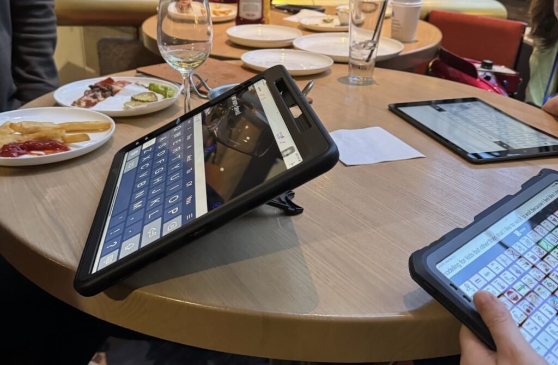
the pink bag seen at <475, 72> → the paper napkin seen at <371, 145> length: 0.82 m.
the white plate seen at <117, 99> measured length: 0.19 m.
the paper napkin seen at <371, 145> major axis length: 0.13 m.
distance camera to the pink bag: 1.75 m.
